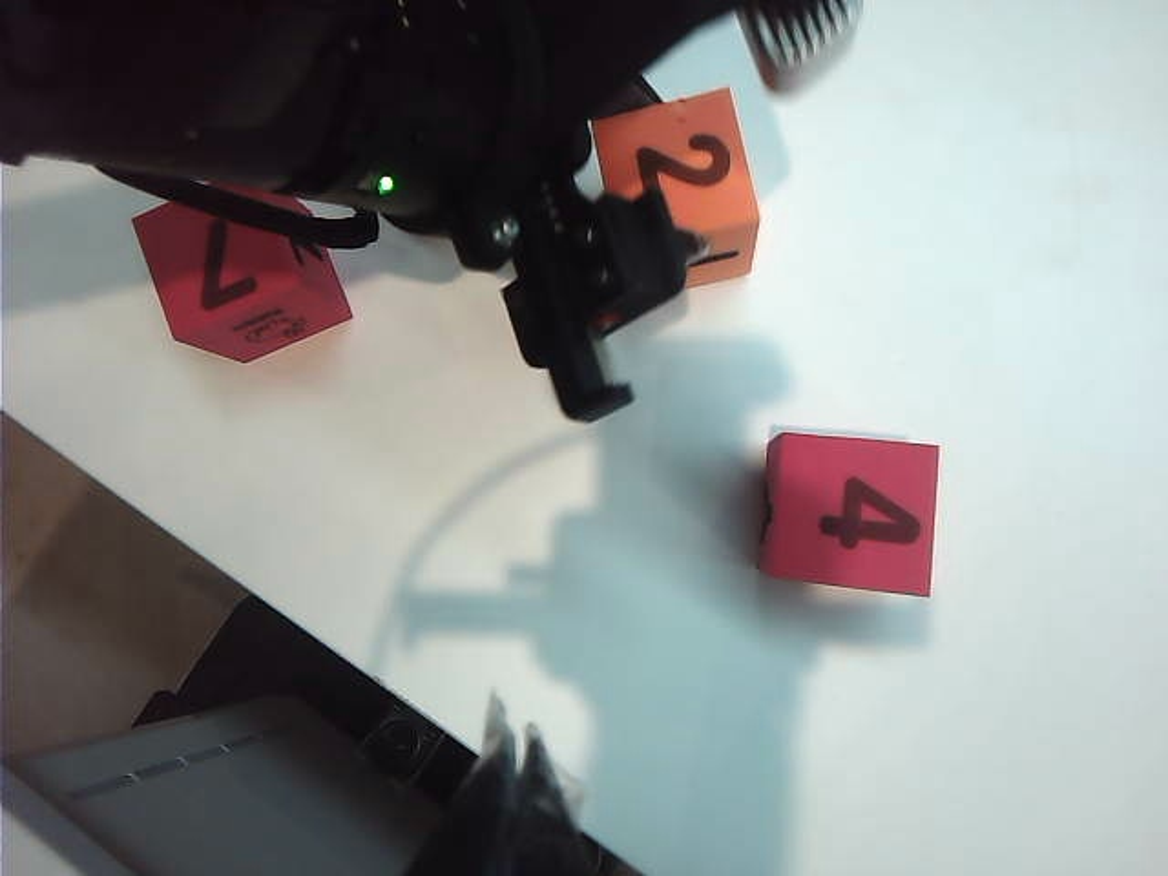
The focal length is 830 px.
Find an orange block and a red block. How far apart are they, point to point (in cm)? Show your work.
Orange block: at (679, 146), depth: about 28.5 cm
Red block: at (853, 500), depth: about 27.3 cm
Difference across the image: about 13.3 cm
Depth difference = 28.5 - 27.3 = 1.2 cm
Distance = sqrt(difference across the image^2 + depth difference^2) = sqrt(13.3^2 + 1.2^2) = 13.4 cm
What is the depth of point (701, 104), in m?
0.286
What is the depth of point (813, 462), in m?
0.276
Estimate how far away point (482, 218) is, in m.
0.207
